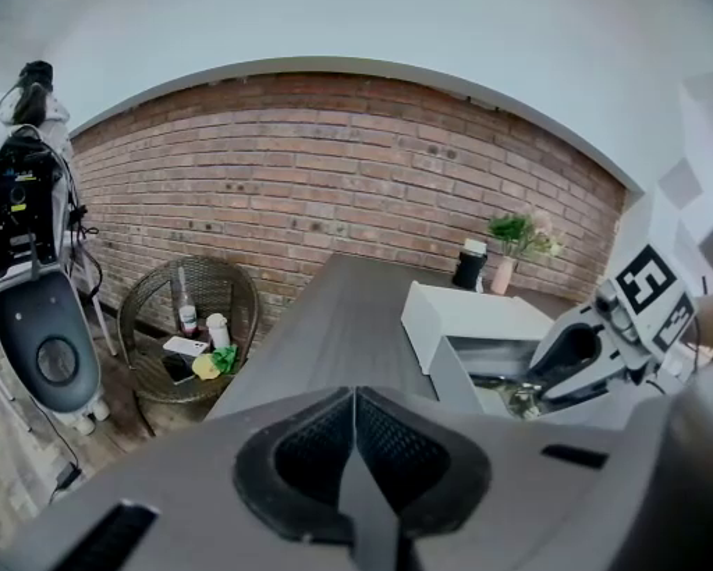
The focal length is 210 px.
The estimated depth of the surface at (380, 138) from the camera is 656 mm.
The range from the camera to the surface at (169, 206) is 778 mm.
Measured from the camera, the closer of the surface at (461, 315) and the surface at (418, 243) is the surface at (461, 315).
